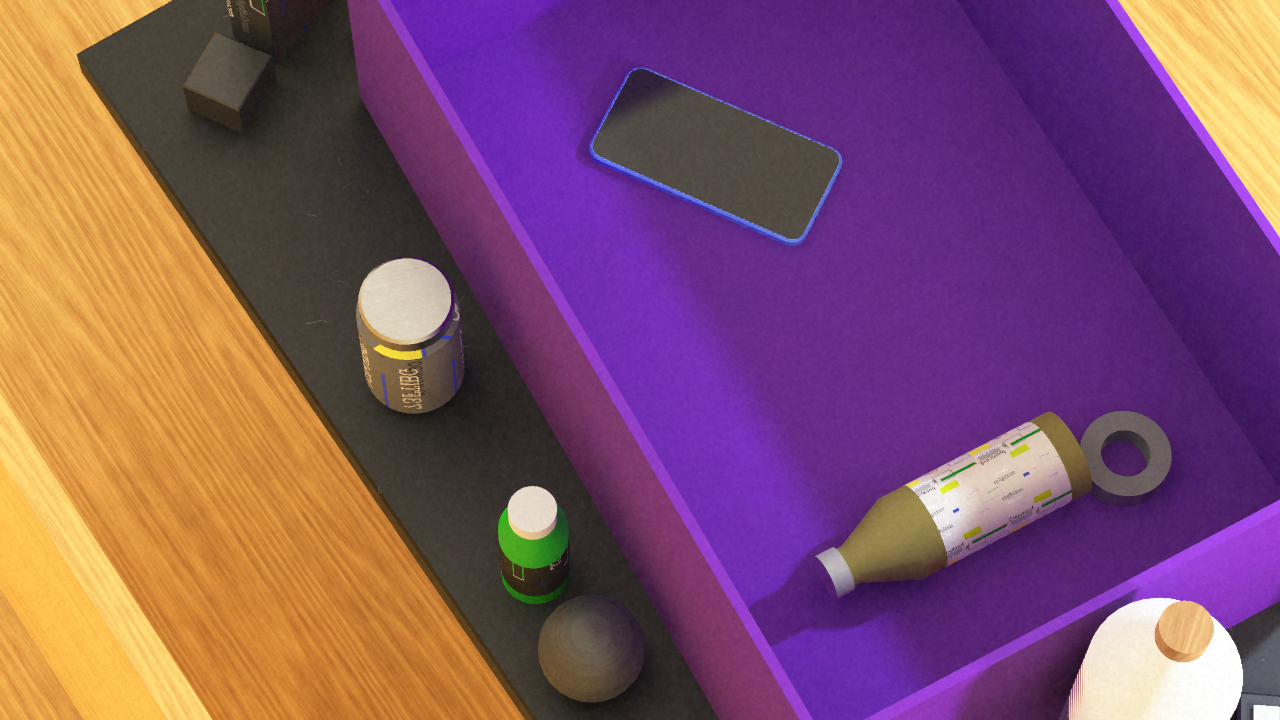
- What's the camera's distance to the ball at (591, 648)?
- 2.09 metres
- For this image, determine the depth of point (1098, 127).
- 2.20 metres
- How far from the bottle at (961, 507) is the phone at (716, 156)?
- 0.31 metres
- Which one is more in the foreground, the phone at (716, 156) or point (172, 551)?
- the phone at (716, 156)
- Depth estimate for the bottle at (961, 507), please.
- 2.13 metres
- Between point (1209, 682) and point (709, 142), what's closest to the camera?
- point (1209, 682)
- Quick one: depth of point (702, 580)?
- 1.98 metres
